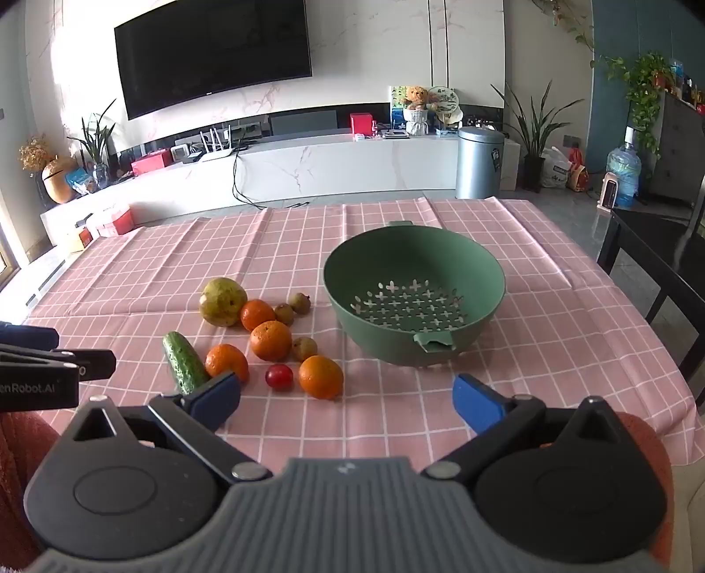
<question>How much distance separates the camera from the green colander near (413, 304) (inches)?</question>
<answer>16.3 inches</answer>
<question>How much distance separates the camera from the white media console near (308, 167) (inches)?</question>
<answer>66.8 inches</answer>
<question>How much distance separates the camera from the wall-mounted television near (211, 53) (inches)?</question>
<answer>52.8 inches</answer>
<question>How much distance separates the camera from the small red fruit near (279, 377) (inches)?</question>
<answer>12.5 inches</answer>
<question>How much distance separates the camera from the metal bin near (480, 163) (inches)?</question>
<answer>57.2 inches</answer>
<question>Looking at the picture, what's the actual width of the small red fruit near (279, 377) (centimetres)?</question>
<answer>3.0 centimetres</answer>
